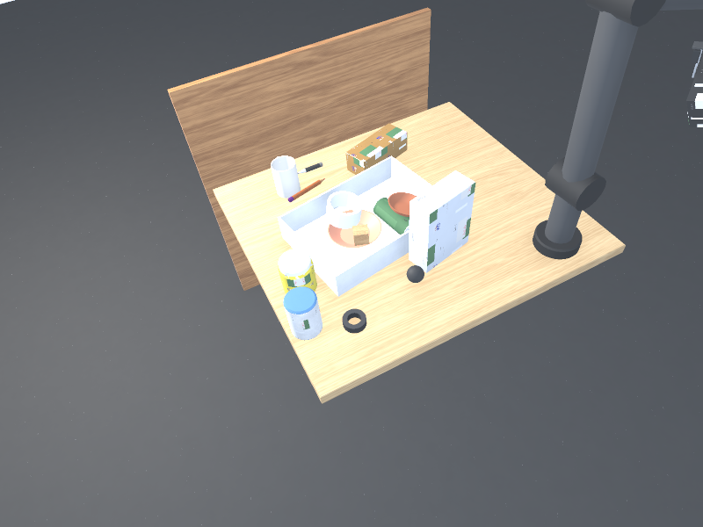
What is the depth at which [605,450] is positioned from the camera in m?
1.616

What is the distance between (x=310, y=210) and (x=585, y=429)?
1119 millimetres

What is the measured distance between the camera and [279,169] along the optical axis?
1503 millimetres

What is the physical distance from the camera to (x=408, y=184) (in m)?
1.470

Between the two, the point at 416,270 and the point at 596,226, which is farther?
the point at 596,226

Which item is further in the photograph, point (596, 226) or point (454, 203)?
point (596, 226)

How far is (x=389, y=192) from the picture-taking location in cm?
148.4

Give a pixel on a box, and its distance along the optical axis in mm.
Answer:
(440, 220), 1183 mm

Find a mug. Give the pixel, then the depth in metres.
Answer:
(286,178), 1.453 metres

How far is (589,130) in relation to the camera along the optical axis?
1.019m

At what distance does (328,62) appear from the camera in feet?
5.336

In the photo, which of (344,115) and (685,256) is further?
(685,256)

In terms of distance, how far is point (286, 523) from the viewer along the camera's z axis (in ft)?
5.078

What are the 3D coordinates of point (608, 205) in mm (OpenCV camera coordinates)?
(1134, -258, 2302)

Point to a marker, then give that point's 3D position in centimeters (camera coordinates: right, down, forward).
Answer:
(305, 190), at (-13.3, -21.2, 150.6)

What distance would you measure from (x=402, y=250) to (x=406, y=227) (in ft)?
0.203

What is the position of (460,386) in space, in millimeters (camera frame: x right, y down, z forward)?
(376, 421, 1793)

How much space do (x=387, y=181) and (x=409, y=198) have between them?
15.8 centimetres

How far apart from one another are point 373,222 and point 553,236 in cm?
44.9

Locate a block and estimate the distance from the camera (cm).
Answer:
(360, 234), 129.3 cm

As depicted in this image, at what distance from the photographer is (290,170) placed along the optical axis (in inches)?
56.74
